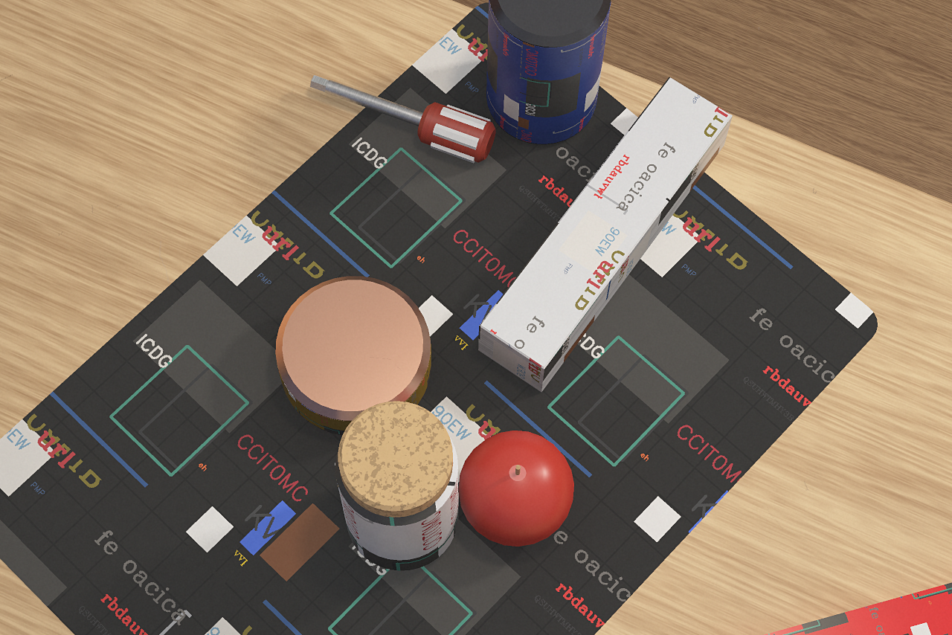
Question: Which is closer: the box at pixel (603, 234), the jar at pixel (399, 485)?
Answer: The jar

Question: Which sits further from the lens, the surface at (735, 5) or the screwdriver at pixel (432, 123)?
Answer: The surface at (735, 5)

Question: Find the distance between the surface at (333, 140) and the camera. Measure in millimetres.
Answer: ~1096mm

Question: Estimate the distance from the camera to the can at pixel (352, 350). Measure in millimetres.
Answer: ~1009mm

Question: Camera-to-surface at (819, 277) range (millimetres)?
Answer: ~1065mm

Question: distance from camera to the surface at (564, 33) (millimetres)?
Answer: ~984mm

